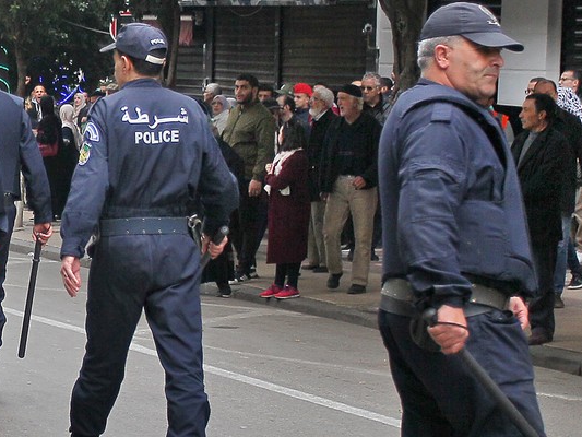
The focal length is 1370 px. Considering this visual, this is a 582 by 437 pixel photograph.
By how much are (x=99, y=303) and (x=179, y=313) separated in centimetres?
35

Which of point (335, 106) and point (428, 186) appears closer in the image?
point (428, 186)

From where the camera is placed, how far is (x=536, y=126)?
33.5 feet

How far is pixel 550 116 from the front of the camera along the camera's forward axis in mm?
10198

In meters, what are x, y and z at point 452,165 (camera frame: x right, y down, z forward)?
(0.51, -0.17, 4.28)

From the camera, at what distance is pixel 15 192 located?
26.7ft

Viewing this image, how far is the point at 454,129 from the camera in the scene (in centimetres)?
435

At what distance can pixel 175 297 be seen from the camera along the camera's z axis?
19.0 feet

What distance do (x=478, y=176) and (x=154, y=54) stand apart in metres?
2.10

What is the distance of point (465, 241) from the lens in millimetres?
4342

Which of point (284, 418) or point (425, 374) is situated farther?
point (284, 418)

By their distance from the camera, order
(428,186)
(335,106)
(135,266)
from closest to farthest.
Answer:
(428,186)
(135,266)
(335,106)

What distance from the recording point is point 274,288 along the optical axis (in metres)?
12.8

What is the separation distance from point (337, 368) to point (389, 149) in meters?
4.95

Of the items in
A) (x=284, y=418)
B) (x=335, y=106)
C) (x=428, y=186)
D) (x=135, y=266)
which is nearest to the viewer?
(x=428, y=186)

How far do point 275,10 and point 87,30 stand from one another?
7305 mm

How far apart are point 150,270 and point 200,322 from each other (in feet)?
1.19

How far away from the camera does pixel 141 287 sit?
18.9ft

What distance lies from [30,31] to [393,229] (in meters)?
19.9

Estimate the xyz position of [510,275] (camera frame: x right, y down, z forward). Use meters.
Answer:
(0.71, 0.18, 4.40)

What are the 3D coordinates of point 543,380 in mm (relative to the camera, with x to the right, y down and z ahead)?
(1713, 1102, 9304)

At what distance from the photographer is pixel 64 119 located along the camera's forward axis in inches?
776

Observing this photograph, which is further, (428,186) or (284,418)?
(284,418)
